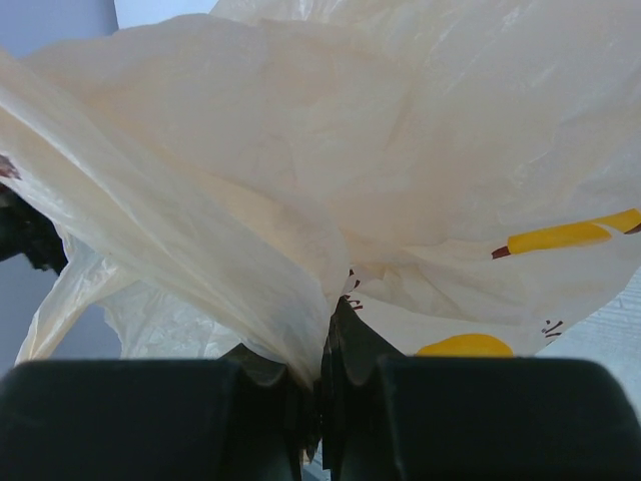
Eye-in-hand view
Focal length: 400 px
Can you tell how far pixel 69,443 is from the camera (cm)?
Roughly 3.0 cm
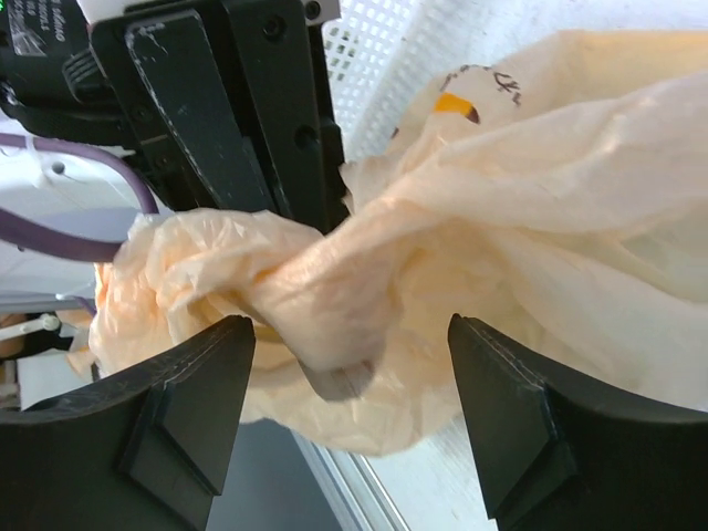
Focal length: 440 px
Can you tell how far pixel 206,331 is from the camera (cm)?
Roughly 12.7 cm
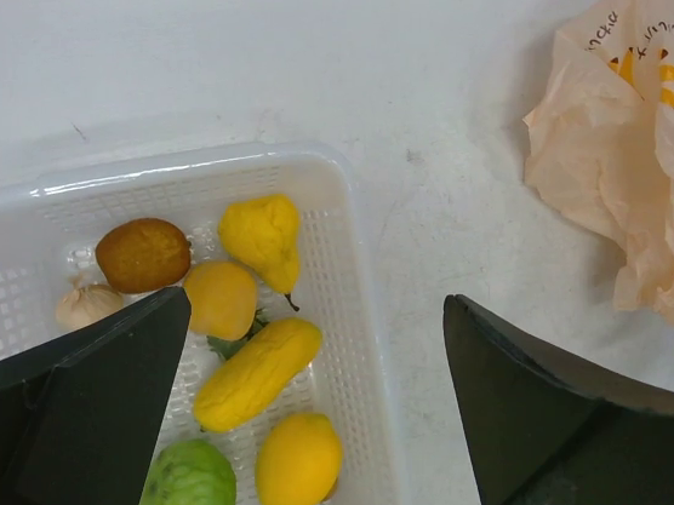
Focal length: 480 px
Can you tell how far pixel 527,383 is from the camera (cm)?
Roughly 8.6 cm
